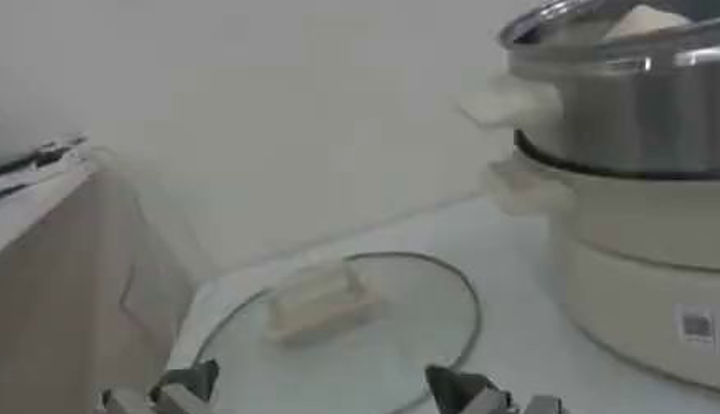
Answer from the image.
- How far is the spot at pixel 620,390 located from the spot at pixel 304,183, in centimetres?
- The distance is about 43.1 cm.
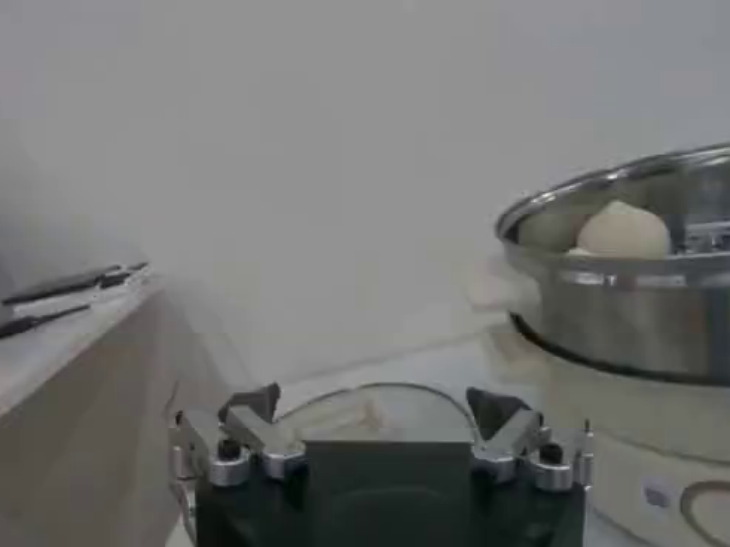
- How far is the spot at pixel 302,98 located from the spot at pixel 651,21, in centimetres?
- The distance is about 42.9 cm.
